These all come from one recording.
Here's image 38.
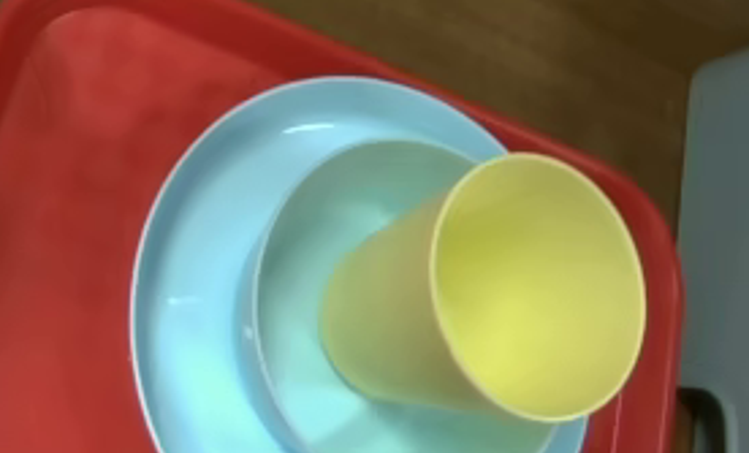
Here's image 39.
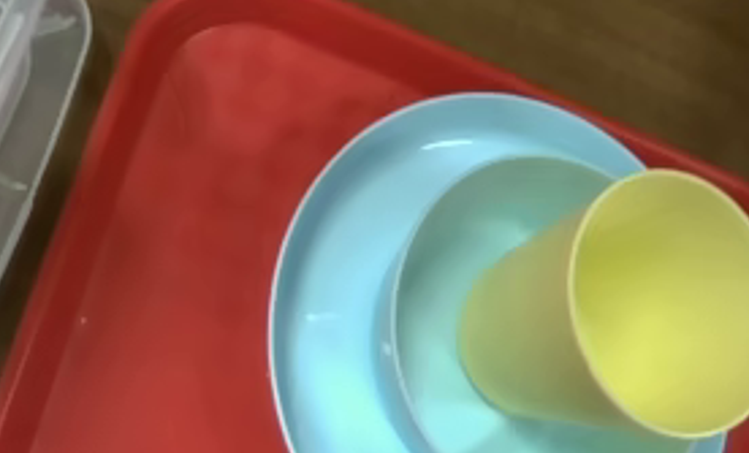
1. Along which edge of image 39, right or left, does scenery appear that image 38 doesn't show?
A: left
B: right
A
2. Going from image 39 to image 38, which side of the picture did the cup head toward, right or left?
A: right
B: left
B
